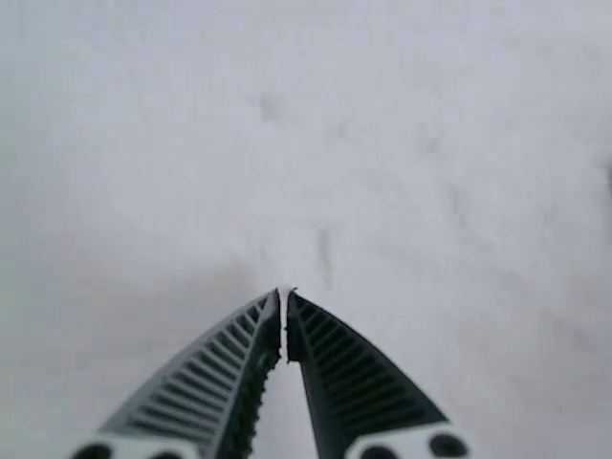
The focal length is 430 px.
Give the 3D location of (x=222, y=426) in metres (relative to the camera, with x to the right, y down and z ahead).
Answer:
(-0.016, 0.036, 0.081)

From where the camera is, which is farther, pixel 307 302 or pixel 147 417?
pixel 307 302

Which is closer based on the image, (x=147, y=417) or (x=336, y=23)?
(x=147, y=417)

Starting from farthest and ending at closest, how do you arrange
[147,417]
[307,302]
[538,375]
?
[538,375] → [307,302] → [147,417]

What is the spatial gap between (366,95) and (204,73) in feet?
0.167

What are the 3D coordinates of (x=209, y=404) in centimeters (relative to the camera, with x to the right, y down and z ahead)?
(-1.9, 3.4, 8.5)

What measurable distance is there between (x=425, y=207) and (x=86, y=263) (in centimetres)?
10.6

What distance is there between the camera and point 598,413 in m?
0.137

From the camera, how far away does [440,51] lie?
0.136m

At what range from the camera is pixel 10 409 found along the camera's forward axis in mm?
132

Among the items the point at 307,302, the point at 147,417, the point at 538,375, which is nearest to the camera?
the point at 147,417

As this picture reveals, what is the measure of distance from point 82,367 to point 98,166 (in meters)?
0.062

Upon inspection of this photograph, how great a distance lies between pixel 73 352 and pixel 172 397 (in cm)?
6.4

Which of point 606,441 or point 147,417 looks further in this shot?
point 606,441

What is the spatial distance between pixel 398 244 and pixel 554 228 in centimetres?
4.9

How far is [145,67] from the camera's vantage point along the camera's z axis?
134 millimetres

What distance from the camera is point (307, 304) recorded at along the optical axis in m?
0.115

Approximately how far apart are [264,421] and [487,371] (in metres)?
0.071

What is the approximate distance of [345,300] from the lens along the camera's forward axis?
135mm

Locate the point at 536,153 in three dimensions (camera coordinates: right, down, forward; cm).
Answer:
(7.3, -2.4, 13.6)

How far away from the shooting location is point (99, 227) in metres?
0.133

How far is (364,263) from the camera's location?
0.135 m

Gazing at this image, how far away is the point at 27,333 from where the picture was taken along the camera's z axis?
0.434 feet
